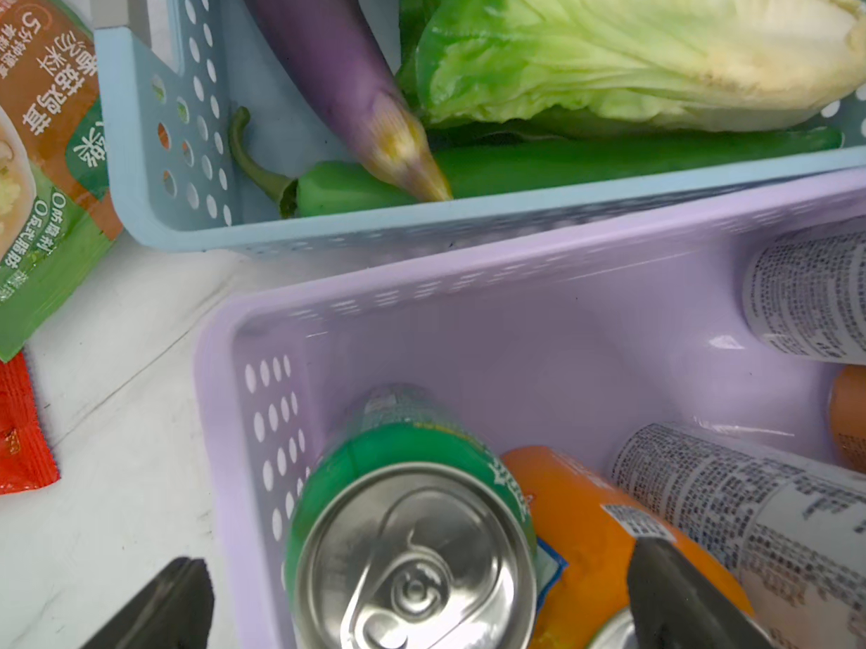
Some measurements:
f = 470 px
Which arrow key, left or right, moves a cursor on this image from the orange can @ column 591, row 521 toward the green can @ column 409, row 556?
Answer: left
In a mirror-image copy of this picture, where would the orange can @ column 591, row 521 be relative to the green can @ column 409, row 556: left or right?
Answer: left
